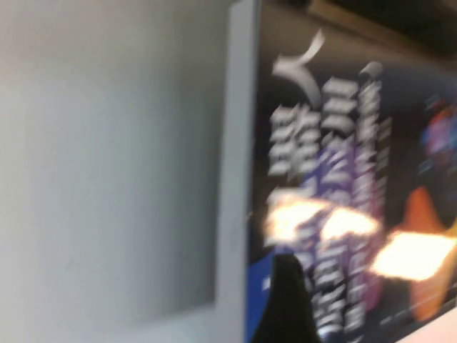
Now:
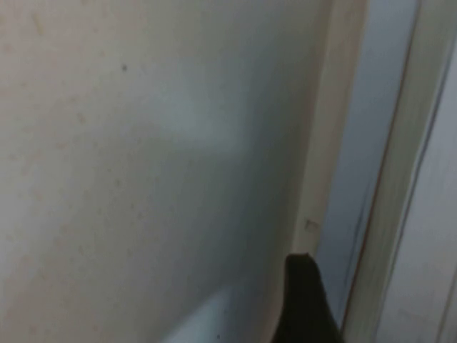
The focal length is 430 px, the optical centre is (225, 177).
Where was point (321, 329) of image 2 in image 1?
on the gripper
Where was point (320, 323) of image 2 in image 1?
on the gripper
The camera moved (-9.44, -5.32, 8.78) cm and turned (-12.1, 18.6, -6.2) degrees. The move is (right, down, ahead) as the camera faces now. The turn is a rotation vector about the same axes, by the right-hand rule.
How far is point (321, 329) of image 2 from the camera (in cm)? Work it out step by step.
Match in image 1: it moves with the camera, so can't triangulate
Estimated depth ≈ 7.5 cm
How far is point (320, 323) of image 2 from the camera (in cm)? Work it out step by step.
Match in image 1: it moves with the camera, so can't triangulate
Estimated depth ≈ 7.8 cm
